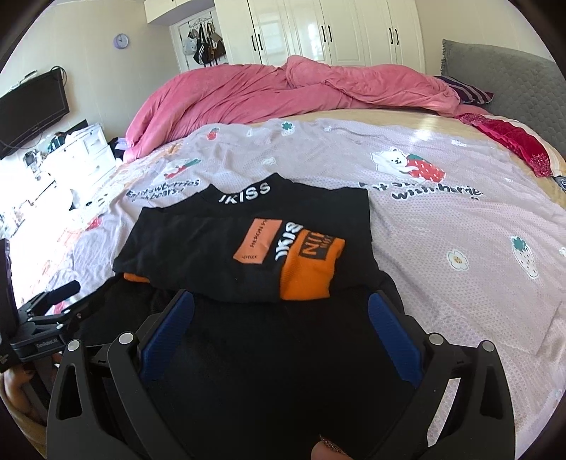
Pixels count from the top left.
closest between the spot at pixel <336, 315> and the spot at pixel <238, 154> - the spot at pixel <336, 315>
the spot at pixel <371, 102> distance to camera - 81.8 cm
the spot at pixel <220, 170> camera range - 45.7 cm
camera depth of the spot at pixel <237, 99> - 88.1 cm
